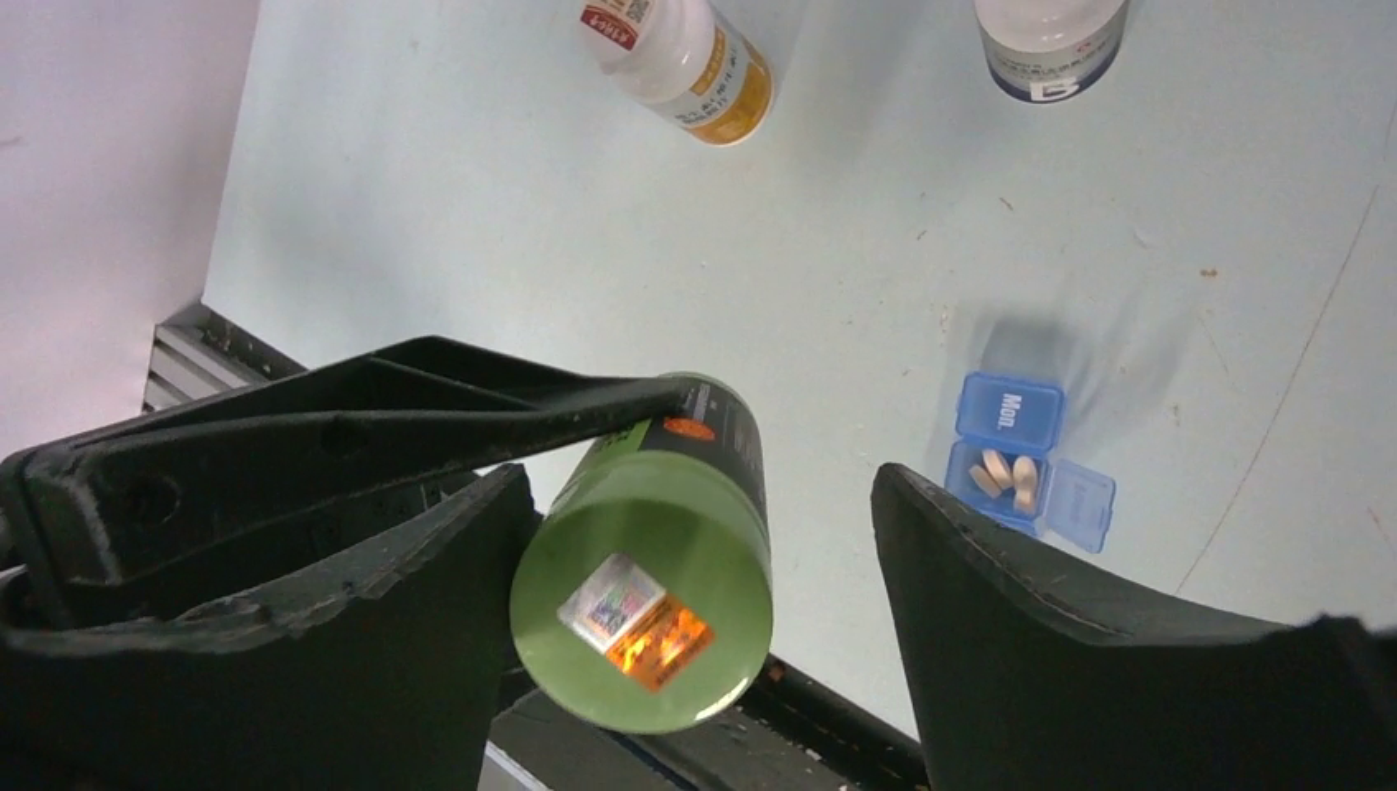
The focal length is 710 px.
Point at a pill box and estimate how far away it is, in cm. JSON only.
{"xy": [1010, 407], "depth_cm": 28.7}
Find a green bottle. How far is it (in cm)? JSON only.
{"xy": [643, 577], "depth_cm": 12.5}
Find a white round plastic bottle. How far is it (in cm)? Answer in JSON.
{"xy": [671, 50], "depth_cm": 27.1}
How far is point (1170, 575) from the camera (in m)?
0.286
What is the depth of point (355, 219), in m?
0.485
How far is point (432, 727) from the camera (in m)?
0.098
